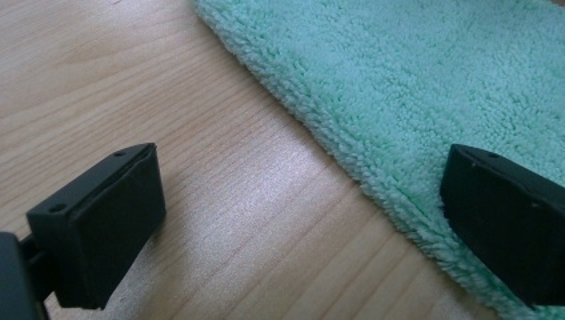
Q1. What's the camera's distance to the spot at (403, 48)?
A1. about 11.0 cm

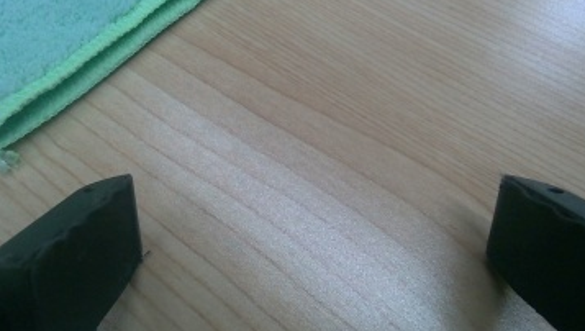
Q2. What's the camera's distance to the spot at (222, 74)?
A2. about 12.2 cm

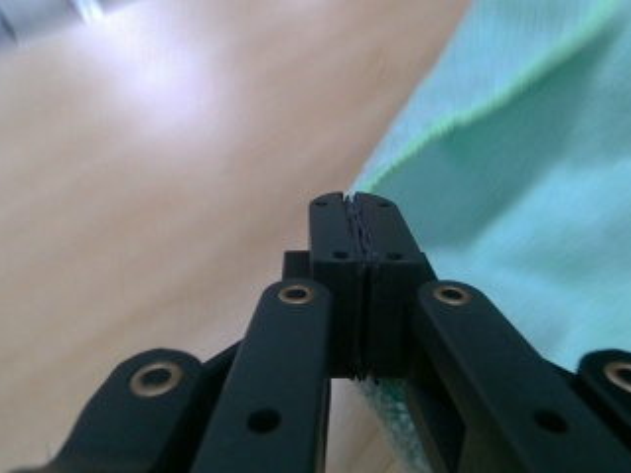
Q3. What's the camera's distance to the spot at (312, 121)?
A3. about 27.6 cm

